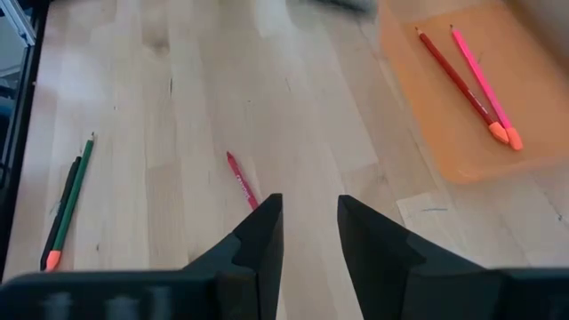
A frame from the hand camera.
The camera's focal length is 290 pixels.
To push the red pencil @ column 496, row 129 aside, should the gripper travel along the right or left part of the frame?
Right.
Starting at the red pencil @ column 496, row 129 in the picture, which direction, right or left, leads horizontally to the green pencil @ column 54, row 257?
Left.
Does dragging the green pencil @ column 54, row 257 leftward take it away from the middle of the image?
Yes.
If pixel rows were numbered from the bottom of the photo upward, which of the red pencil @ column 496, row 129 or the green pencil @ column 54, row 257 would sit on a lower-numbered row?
The green pencil.
